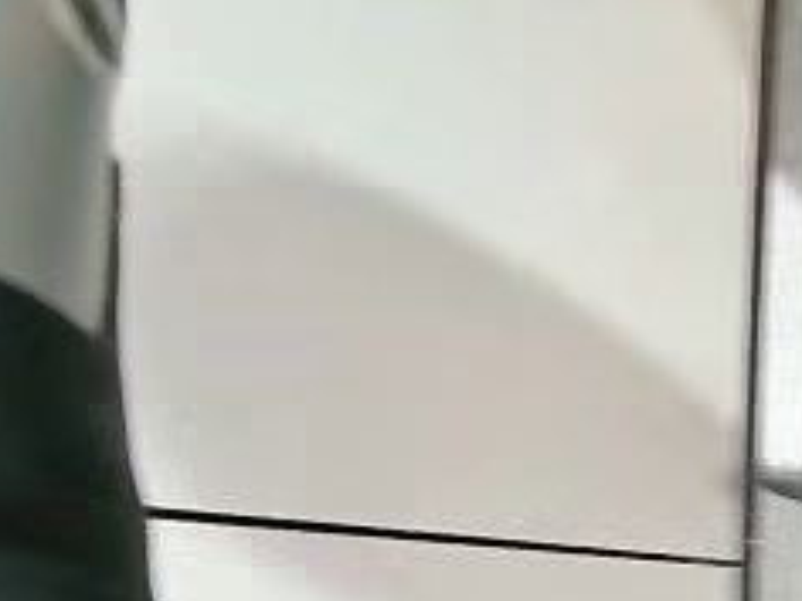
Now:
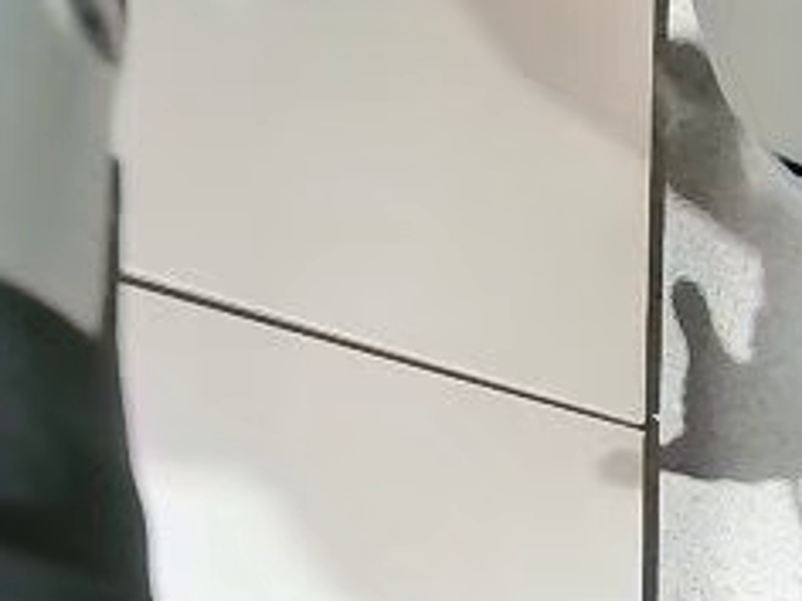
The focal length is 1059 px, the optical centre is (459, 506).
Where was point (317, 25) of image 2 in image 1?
[400, 254]
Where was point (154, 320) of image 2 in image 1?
[239, 551]
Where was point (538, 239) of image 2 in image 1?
[621, 397]
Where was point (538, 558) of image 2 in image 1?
out of view
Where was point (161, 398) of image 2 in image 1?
out of view
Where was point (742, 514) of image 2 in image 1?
out of view
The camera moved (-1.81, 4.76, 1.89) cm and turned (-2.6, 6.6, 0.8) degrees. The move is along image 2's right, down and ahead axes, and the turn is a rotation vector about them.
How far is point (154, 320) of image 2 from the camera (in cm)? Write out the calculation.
Match in image 1: (239, 551)
Lens distortion: small
With the camera's turn undone = (239, 551) rotated by (2.6, -6.6, -0.8) degrees = (109, 508)
Disparity in y = 508 - 320 = 188 px
Pixels from centre = 508 - 506 = 2 px
Depth = (focal length × move down - pixels from centre × move ahead) / disparity = (1059 × 4.76 - 2 × 1.89) / 188 = (5040.84 - 3.78) / 188 = 5037.06 / 188 = 26.8 cm
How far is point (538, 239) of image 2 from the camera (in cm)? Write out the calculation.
Match in image 1: (621, 397)
Lens distortion: small
With the camera's turn undone = (621, 397) rotated by (2.6, -6.6, -0.8) degrees = (496, 348)
Disparity in y = 348 - 239 = 109 px
Pixels from centre = 348 - 506 = -158 px
Depth = (focal length × move down - pixels from centre × move ahead) / disparity = (1059 × 4.76 - (-158) × 1.89) / 109 = (5040.84 - (-298.62)) / 109 = 5339.46 / 109 = 49.0 cm
